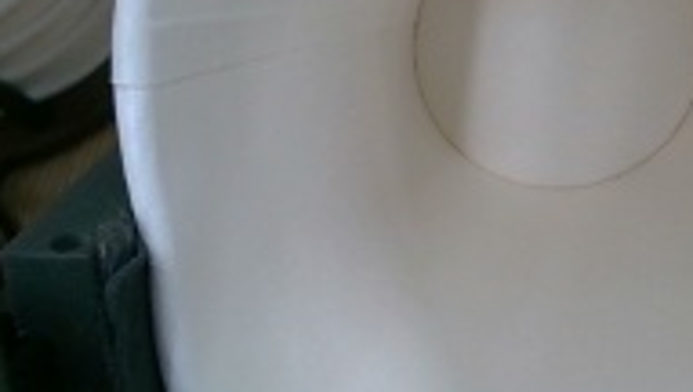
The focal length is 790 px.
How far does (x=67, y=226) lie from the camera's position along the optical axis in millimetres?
75

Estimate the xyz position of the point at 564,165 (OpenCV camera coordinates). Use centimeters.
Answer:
(4.2, -0.6, 14.8)

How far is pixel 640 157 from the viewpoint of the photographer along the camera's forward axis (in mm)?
138

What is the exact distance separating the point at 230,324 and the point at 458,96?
76 millimetres

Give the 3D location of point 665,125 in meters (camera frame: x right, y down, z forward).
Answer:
(0.056, -0.012, 0.133)

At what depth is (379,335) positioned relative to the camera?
0.100m

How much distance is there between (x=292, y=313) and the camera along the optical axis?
0.094m

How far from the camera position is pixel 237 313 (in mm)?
87

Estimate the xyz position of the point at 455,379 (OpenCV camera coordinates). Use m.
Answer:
(0.014, 0.023, 0.099)

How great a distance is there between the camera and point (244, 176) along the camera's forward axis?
0.294 feet

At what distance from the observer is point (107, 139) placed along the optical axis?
8.84 inches

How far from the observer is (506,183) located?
0.493 ft

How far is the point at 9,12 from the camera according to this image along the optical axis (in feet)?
0.580

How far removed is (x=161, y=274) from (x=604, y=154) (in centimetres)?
9.3
